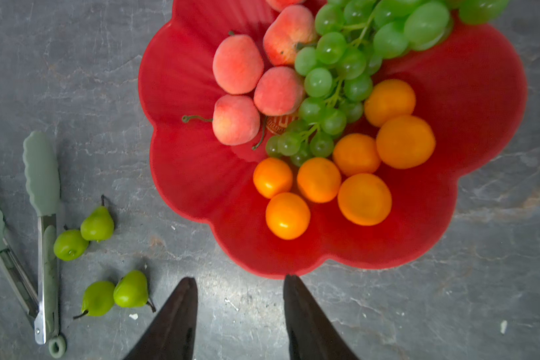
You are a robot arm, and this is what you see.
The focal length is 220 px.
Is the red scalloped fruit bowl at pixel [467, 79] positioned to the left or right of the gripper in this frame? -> Should be right.
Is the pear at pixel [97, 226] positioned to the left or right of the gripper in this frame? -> Should be left.
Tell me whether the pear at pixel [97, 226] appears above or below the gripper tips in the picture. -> The pear at pixel [97, 226] appears above the gripper tips in the picture.
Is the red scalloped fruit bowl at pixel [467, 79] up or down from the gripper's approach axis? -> The gripper should go up.
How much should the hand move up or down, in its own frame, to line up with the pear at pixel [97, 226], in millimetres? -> Shift 75 millimeters down.
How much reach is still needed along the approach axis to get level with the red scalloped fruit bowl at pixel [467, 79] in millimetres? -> Close to 85 millimeters.
